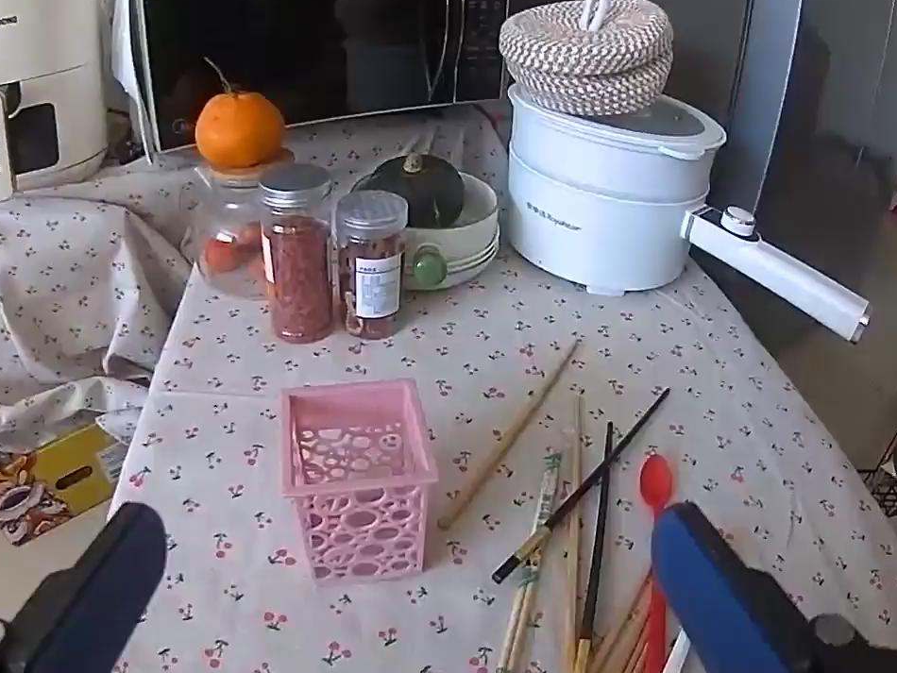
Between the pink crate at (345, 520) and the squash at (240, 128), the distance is 13.8 inches.
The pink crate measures 2.9 inches across.
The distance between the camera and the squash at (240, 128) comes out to 18.5 inches.
